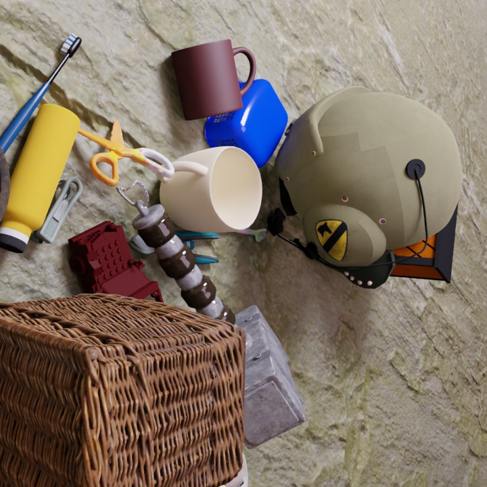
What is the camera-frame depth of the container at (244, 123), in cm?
83.1
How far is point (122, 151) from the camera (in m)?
0.647
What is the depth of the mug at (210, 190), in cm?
72.6
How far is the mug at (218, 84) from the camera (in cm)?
76.0
